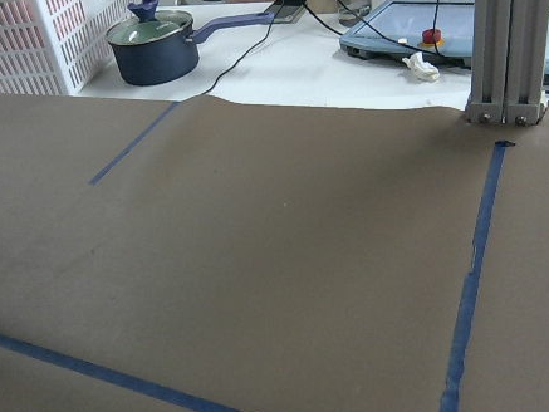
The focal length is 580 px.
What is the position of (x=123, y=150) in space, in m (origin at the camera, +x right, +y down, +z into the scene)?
(-0.180, -0.067, 0.682)

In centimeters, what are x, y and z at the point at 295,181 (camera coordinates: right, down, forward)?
(2.1, -2.4, 57.2)

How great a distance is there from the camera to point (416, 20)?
1.038 meters

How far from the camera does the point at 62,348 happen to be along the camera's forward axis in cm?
43.9

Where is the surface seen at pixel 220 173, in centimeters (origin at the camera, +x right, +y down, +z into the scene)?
(-5.7, -3.4, 60.4)

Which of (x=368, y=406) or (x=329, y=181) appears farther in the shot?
(x=329, y=181)

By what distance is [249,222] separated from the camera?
0.530 m

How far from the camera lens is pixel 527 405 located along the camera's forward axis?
0.351 meters

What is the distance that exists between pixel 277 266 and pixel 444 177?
0.181 m

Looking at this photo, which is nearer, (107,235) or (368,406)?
(368,406)

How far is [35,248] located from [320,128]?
0.325 metres

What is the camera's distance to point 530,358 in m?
0.376

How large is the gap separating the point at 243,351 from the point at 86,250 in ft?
0.671

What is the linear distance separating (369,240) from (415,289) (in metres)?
0.065

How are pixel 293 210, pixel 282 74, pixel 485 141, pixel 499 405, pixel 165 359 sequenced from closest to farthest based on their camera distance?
pixel 499 405 < pixel 165 359 < pixel 293 210 < pixel 485 141 < pixel 282 74

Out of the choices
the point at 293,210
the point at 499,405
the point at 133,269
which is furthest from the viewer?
the point at 293,210

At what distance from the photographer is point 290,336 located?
1.370ft

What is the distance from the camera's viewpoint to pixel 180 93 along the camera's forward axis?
1.030 meters

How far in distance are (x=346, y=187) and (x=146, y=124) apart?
30.0cm

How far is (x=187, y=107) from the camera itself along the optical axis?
0.746 metres

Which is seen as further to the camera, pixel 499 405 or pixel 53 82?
pixel 53 82

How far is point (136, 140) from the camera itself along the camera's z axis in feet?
2.290

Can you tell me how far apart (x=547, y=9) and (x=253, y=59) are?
2.190 ft
